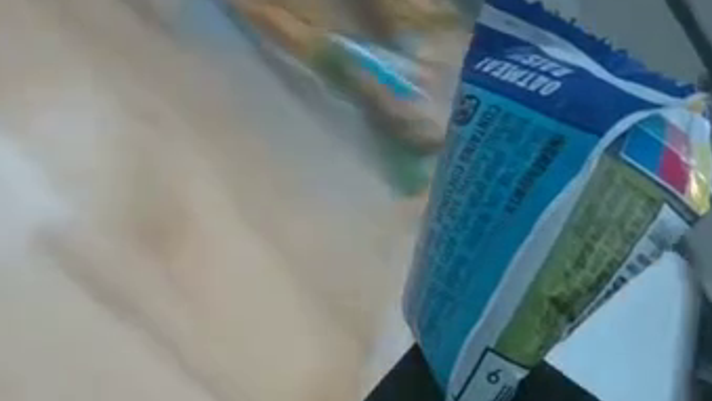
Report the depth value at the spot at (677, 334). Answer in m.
0.344m
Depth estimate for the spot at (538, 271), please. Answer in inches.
3.1in
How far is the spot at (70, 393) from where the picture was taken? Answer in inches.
11.0in
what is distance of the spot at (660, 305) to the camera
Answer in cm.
34.8cm
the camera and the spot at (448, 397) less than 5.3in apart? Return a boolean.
true
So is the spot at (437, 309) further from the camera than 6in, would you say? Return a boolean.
false
